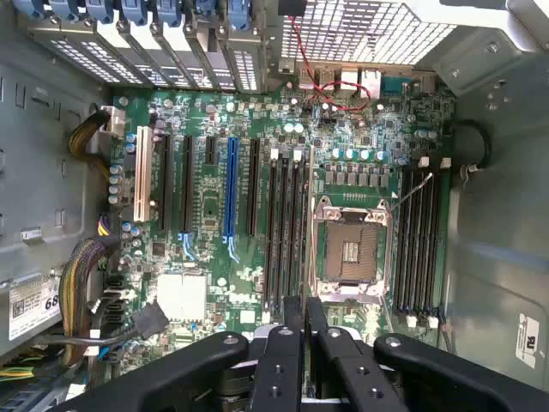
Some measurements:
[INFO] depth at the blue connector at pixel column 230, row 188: 312 millimeters.
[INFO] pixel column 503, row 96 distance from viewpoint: 251 millimeters.
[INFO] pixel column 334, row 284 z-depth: 320 millimeters.
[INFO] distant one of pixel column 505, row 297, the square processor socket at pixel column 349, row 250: The square processor socket at pixel column 349, row 250.
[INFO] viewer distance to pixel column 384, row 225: 319 millimeters.
